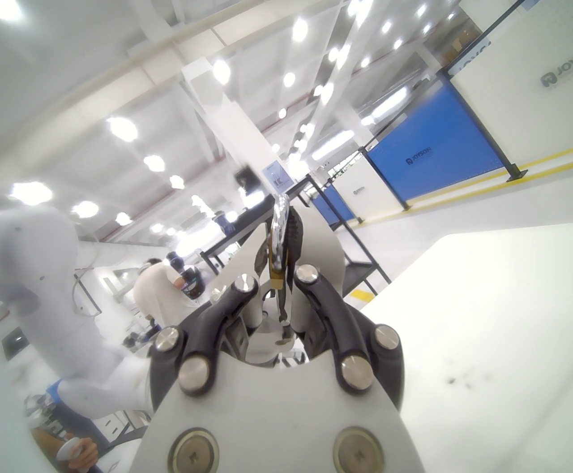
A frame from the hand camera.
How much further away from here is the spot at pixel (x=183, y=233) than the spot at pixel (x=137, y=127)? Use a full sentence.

With the spot at pixel (x=137, y=127) set to zero depth, the spot at pixel (x=183, y=233) sits at 10.8 feet.

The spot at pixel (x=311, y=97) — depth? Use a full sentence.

Along the camera's viewing axis, the spot at pixel (x=311, y=97) is 20.8 feet out.

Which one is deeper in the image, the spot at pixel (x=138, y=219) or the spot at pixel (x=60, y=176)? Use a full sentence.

Of the spot at pixel (x=60, y=176) and the spot at pixel (x=138, y=219), the camera is farther from the spot at pixel (x=138, y=219).

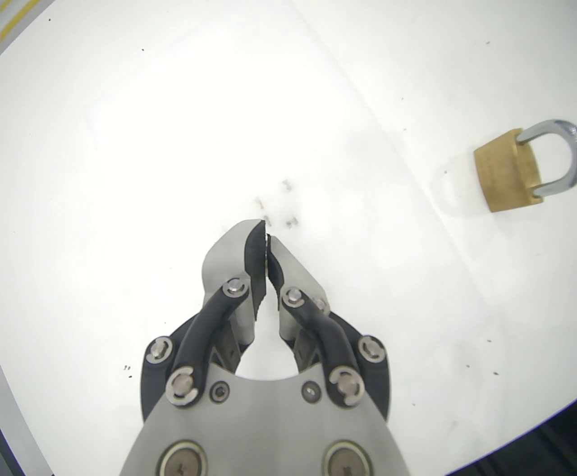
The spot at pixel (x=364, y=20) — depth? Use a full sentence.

Along the camera's viewing axis, the spot at pixel (x=364, y=20) is 0.5 feet out.

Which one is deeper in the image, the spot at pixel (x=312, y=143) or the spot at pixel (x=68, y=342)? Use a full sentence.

Of the spot at pixel (x=68, y=342) and the spot at pixel (x=312, y=143), the camera is farther from the spot at pixel (x=68, y=342).

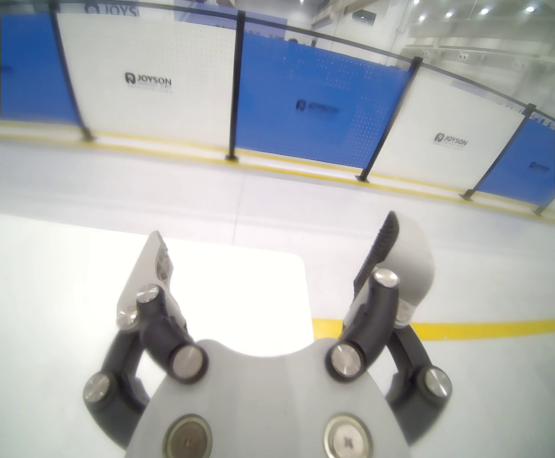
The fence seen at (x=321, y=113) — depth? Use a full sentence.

Along the camera's viewing axis, the fence seen at (x=321, y=113) is 6.2 feet out.

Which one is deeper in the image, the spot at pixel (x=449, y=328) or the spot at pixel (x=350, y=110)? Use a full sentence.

Of the spot at pixel (x=350, y=110) and the spot at pixel (x=449, y=328), the camera is farther from the spot at pixel (x=350, y=110).

